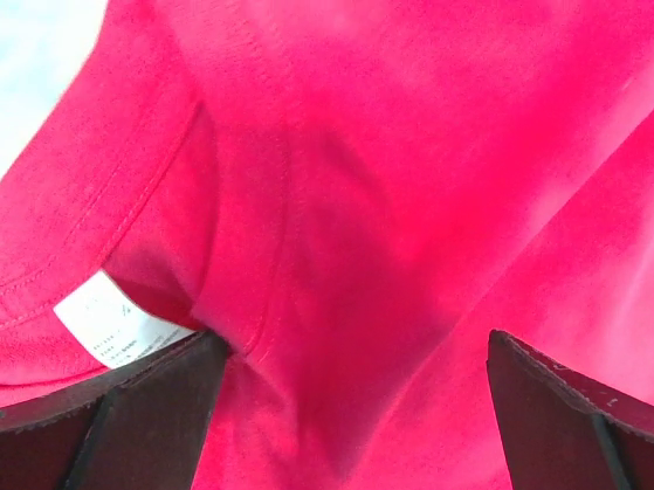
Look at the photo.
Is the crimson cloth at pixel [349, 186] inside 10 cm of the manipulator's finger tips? Yes
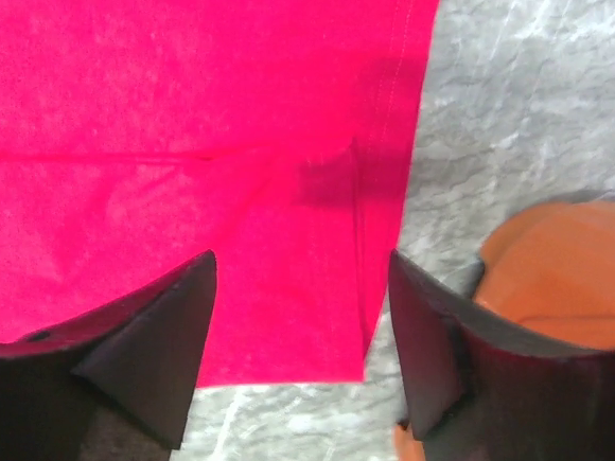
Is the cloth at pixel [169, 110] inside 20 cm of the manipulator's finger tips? Yes
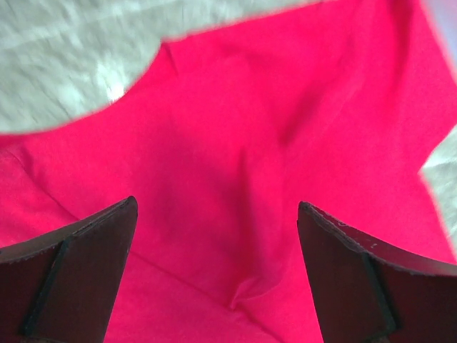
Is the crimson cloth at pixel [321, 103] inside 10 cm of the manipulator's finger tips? No
